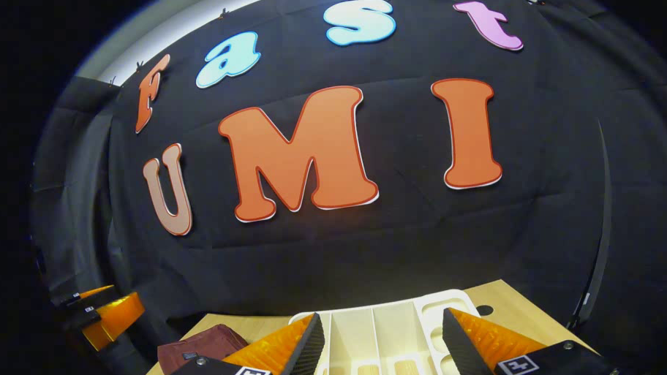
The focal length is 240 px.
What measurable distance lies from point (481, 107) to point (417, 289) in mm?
583

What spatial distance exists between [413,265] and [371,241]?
0.14 m

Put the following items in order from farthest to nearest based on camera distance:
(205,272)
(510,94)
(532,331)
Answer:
(205,272) → (510,94) → (532,331)

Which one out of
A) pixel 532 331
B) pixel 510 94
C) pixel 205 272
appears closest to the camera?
pixel 532 331

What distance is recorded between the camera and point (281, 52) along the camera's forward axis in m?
0.50

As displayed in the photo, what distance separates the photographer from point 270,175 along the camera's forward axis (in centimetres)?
53.2

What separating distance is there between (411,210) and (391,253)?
13.3 centimetres

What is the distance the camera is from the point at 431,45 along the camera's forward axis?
18.53 inches

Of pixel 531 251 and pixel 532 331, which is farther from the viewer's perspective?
pixel 531 251

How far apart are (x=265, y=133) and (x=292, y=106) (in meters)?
0.09

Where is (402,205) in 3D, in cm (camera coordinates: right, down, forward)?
(15.9, 4.4, 52.3)

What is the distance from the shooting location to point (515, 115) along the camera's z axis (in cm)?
48.2

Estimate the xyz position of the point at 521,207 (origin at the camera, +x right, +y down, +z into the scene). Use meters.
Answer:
(0.521, 0.045, 0.500)

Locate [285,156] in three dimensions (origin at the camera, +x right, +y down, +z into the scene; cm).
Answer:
(-10.9, -8.0, 52.2)

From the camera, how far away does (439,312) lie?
322 millimetres

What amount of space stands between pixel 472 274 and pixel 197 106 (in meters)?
0.95

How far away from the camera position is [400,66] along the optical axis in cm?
48.4

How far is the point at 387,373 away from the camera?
0.32 metres

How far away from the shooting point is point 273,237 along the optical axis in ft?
1.89

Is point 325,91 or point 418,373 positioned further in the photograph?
point 325,91

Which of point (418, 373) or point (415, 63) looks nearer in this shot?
point (418, 373)

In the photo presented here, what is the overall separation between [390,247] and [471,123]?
0.41 meters

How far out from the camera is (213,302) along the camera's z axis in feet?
2.18
